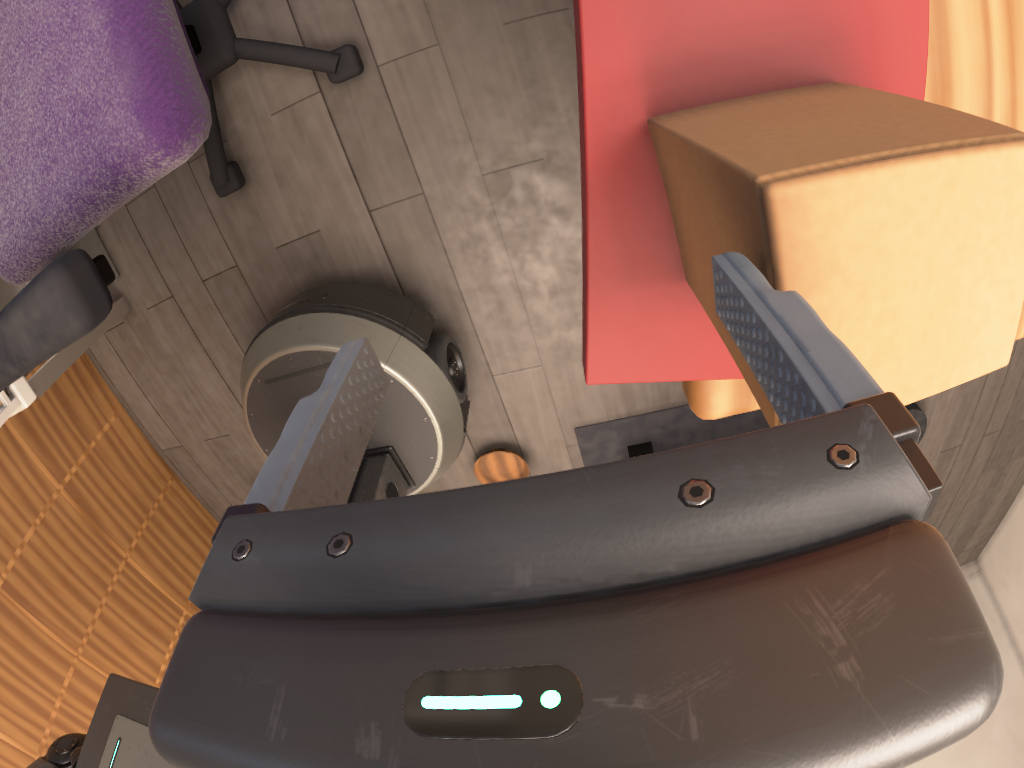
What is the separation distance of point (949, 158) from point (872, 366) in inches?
2.94

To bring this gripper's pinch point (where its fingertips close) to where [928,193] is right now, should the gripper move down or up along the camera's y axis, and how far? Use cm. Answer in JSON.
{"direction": "up", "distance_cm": 3.6}

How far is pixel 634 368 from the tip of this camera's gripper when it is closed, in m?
0.18

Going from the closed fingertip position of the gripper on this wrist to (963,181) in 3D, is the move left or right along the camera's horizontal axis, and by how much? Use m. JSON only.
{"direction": "right", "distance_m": 0.128}

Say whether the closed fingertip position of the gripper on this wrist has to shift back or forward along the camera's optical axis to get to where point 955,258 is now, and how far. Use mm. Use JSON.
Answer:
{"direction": "back", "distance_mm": 41}

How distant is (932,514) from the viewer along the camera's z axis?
162.7cm

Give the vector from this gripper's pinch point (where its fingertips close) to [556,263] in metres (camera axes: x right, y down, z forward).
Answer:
(0.090, -0.246, 0.910)

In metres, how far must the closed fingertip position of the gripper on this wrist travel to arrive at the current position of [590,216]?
0.14

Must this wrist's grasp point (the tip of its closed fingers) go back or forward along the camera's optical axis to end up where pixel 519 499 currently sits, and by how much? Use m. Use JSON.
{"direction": "back", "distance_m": 0.086}

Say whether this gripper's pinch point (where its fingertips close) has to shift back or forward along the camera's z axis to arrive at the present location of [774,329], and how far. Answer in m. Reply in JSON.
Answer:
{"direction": "back", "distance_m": 0.052}

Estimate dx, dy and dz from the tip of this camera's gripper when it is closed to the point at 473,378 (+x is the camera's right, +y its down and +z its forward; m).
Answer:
(-0.107, 0.005, 1.105)

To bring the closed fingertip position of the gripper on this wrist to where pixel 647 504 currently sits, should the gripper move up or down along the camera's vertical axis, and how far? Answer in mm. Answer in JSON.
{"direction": "down", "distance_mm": 34}

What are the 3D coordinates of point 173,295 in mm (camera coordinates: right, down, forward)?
(-932, -244, 1120)

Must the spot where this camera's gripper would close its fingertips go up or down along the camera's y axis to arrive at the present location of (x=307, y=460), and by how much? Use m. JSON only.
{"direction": "down", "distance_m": 0.038}

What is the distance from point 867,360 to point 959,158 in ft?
0.24

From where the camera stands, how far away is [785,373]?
0.09 metres

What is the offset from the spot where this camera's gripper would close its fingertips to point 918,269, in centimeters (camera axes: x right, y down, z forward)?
(11.9, -1.6, -3.7)

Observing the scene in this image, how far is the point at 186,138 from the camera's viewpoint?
15.78 inches

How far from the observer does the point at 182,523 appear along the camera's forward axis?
5.068ft

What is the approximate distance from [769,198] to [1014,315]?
0.13m
